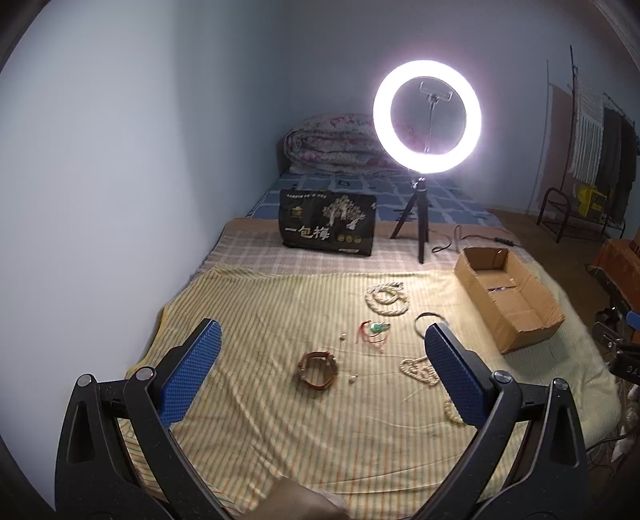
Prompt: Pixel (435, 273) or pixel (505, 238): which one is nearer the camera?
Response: pixel (435, 273)

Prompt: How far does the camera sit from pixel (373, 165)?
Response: 125.0 cm

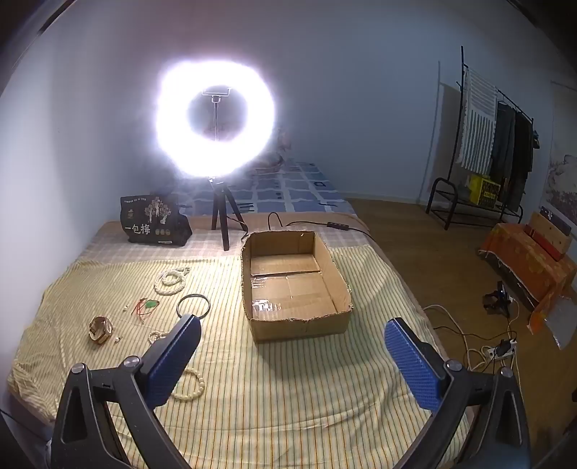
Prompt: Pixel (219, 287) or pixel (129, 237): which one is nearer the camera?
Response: pixel (219, 287)

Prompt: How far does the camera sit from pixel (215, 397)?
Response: 25.6 cm

